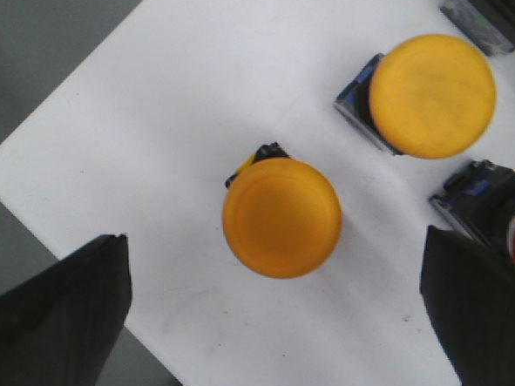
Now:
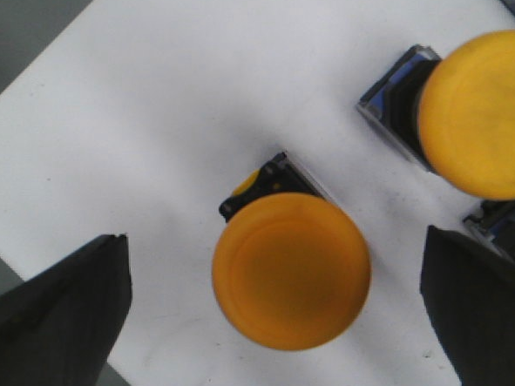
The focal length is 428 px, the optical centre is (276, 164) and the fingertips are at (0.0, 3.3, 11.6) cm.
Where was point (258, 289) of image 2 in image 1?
[257, 230]
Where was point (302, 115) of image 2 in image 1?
[291, 114]
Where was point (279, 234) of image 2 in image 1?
[270, 188]
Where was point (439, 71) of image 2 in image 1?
[382, 64]
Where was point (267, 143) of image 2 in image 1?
[263, 137]
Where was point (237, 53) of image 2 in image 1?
[235, 66]
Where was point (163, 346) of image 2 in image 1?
[178, 315]
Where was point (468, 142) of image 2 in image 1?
[405, 114]
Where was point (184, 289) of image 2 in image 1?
[195, 264]
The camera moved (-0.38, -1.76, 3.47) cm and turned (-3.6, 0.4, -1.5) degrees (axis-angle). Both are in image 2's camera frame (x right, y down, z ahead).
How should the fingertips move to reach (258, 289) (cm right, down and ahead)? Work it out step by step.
In image 1: (257, 230)
Lens distortion: small
With the camera's turn undone = (257, 230) rotated by (3.6, -0.4, 1.5) degrees = (253, 202)
Disparity in y = 202 - 289 = -87 px
Pixels from centre = 202 - 164 = 38 px
Depth = (focal length · move down - pixels from centre · move ahead) / disparity = (428 · (-1.76) - 38 · 3.47) / (-87) = (-753.28 - 131.86) / (-87) = -885.14 / (-87) = 10.2 cm
Right of the camera = (x - centre x) · depth / focal length = (258 - 276) · 10.2 / 428 = -0.4 cm
Down from the camera = (y - centre y) · depth / focal length = (289 - 164) · 10.2 / 428 = 3.0 cm
From the fingertips = (right, down, depth) - fingertips = (-0.4, 3.0, 10.2) - (0.0, 3.3, 11.6) = (-0.4, -0.3, -1.4) cm
Between the fingers? yes
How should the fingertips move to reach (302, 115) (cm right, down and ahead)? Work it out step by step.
In image 1: (291, 114)
Lens distortion: small
With the camera's turn undone = (291, 114) rotated by (3.6, -0.4, 1.5) degrees = (290, 87)
Disparity in y = 87 - 115 = -28 px
Pixels from centre = 87 - 164 = -77 px
Depth = (focal length · move down - pixels from centre · move ahead) / disparity = (428 · (-1.76) - (-77) · 3.47) / (-28) = (-753.28 - (-267.19)) / (-28) = -486.09 / (-28) = 17.4 cm
Right of the camera = (x - centre x) · depth / focal length = (302 - 276) · 17.4 / 428 = 1.1 cm
Down from the camera = (y - centre y) · depth / focal length = (115 - 164) · 17.4 / 428 = -2.0 cm
From the fingertips = (right, down, depth) - fingertips = (1.1, -2.0, 17.4) - (0.0, 3.3, 11.6) = (1.1, -5.3, 5.8) cm
Between the fingers? no
